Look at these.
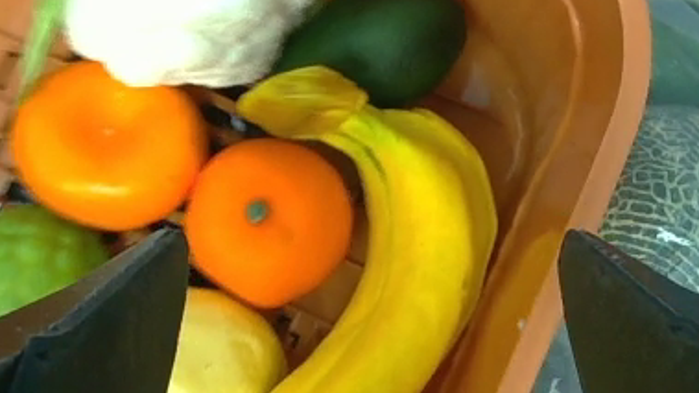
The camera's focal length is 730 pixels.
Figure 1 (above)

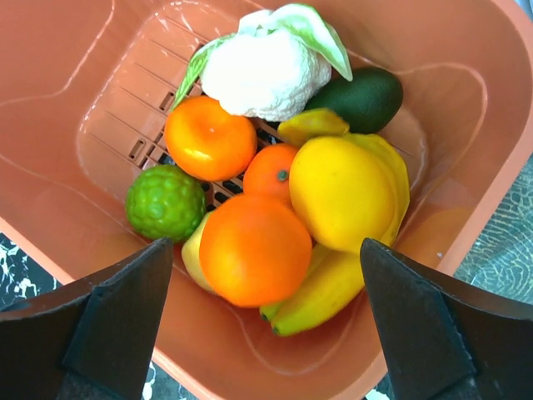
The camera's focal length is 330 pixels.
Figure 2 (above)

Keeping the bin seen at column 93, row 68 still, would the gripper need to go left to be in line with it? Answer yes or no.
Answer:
Yes.
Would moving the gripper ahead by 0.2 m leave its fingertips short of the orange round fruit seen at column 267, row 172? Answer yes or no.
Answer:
No.
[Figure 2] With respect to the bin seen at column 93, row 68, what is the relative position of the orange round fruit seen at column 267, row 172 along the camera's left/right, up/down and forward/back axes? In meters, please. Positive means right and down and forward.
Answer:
[0.190, 0.120, -0.071]
